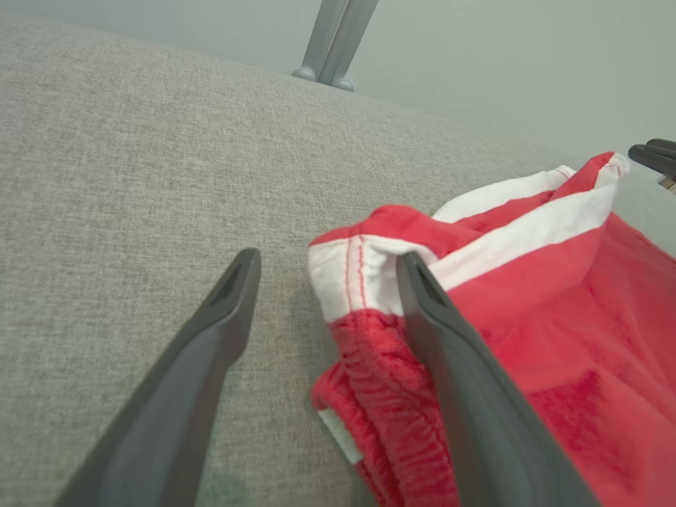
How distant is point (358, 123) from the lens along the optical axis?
0.234 meters

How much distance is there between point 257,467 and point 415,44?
601 millimetres

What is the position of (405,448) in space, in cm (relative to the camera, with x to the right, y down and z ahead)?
(1.8, 5.1, 9.3)

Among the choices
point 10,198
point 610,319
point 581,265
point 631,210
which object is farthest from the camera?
point 631,210

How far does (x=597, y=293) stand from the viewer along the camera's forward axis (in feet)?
0.666

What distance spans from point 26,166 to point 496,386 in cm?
16.7

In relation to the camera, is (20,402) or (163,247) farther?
(163,247)

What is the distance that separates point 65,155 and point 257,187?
0.256 ft

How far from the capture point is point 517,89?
634mm

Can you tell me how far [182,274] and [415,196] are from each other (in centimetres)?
13.4

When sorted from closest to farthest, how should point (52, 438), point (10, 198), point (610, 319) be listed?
point (52, 438), point (10, 198), point (610, 319)

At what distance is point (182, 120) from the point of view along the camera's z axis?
0.541 ft

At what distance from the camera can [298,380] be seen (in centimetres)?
11.5

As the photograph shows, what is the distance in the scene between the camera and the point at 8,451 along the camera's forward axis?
0.077m

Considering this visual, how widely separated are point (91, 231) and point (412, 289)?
0.111 m

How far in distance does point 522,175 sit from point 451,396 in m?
0.258

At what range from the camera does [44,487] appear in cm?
7.7

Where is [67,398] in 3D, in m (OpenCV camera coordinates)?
(-0.073, 0.040, 0.088)

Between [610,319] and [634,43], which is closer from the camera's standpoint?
[610,319]

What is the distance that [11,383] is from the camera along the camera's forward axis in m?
0.084

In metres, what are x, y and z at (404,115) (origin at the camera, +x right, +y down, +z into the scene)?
(0.054, -0.113, 0.279)

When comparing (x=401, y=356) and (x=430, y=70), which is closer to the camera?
(x=401, y=356)

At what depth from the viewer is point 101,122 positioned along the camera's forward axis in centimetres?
14.4
